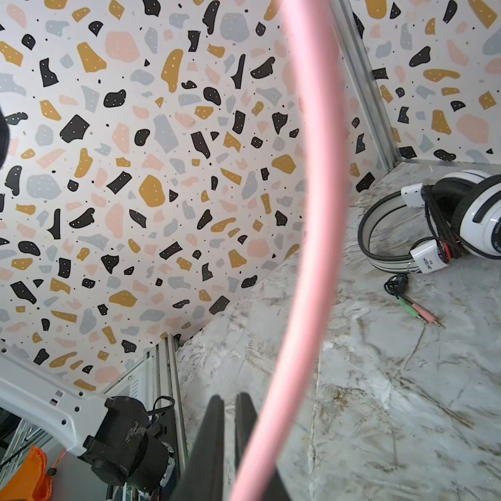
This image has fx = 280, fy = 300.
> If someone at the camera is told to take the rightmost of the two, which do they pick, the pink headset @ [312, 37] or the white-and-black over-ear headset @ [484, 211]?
the white-and-black over-ear headset
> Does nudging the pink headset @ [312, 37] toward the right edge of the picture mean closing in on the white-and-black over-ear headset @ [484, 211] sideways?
yes
